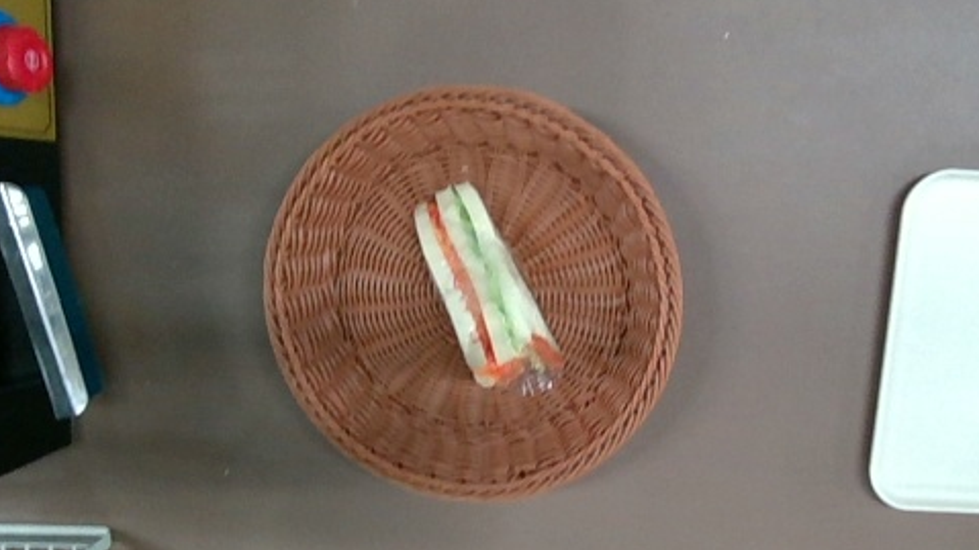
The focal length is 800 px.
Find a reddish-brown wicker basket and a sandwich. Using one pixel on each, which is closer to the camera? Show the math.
Reddish-brown wicker basket: pixel (370, 362), depth ~ 60.5 cm
Sandwich: pixel (507, 344), depth ~ 49.3 cm
Comparison: 49.3 < 60.5
Closer: sandwich
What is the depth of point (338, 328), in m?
0.60
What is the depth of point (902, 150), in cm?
57.9
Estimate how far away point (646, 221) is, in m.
0.54
